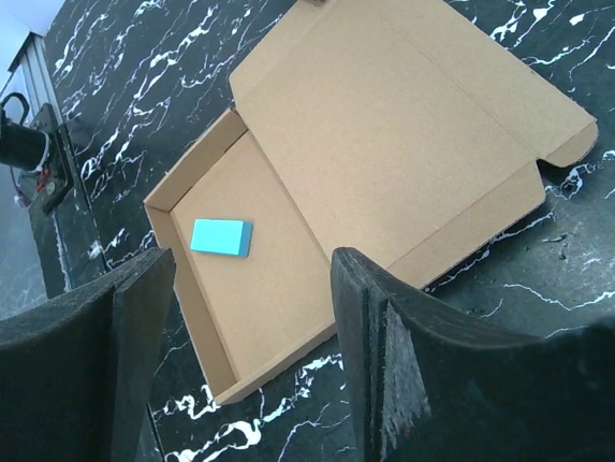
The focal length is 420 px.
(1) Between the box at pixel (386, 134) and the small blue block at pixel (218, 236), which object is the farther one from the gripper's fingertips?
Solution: small blue block
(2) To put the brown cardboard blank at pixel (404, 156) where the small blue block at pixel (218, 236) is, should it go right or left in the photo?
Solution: left
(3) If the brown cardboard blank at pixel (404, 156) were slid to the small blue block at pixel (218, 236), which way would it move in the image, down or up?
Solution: down
